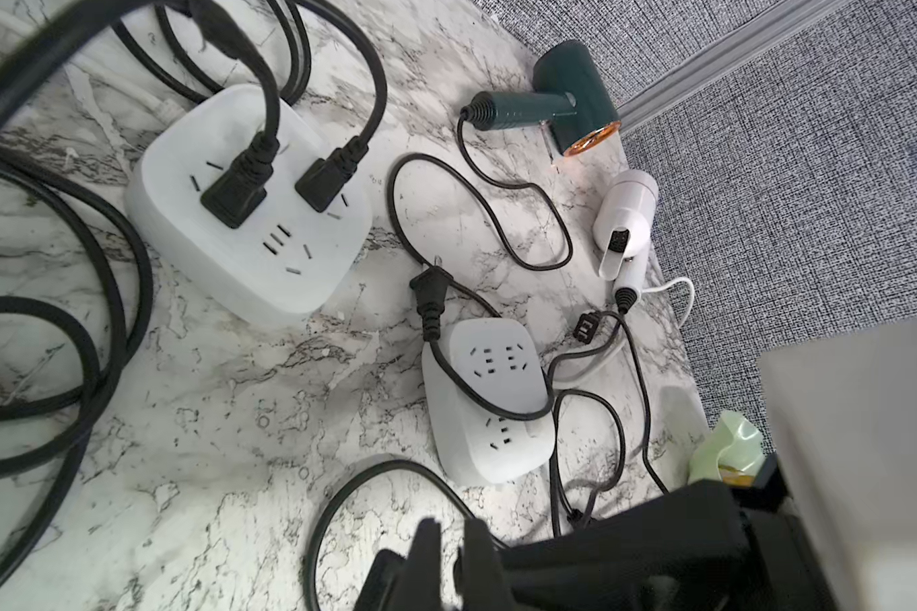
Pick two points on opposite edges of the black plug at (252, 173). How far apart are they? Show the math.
Actual size: about 3.9 cm
Edge pixels: (215, 215), (278, 146)
Apparent size = sqrt((278 - 215)^2 + (215 - 146)^2) = 93 px
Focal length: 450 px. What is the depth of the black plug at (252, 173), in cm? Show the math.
Distance from the camera = focal length * actual size / apparent size = 450 * 3.9 / 93 = 18.9 cm
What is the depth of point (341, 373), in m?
0.244
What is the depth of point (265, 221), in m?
0.206
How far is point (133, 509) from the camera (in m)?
0.165
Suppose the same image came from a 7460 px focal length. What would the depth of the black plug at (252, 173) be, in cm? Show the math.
Distance from the camera = focal length * actual size / apparent size = 7460 * 3.9 / 93 = 312.8 cm
